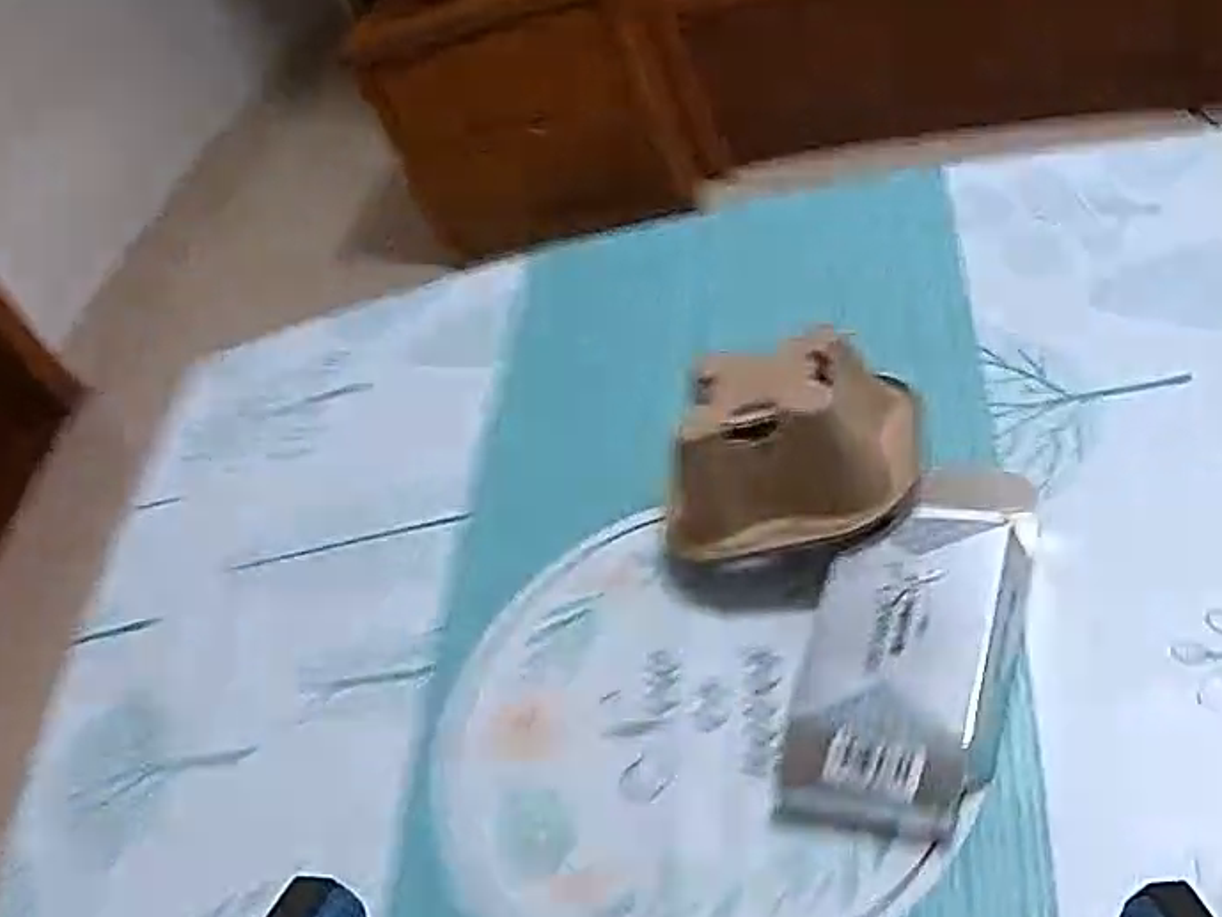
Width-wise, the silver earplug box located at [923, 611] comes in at 68 millimetres.
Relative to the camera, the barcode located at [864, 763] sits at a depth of 338 millimetres.
